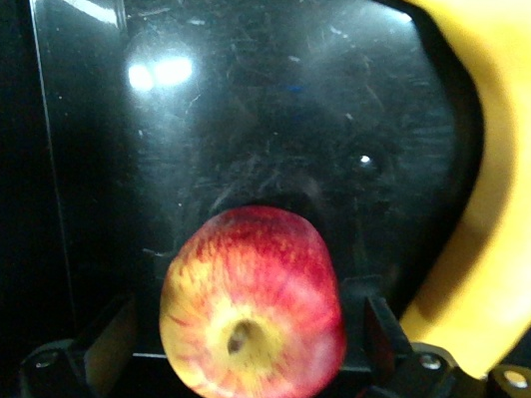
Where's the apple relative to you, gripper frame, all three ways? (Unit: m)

0.003 m to the right, 0.023 m up and 0.039 m back

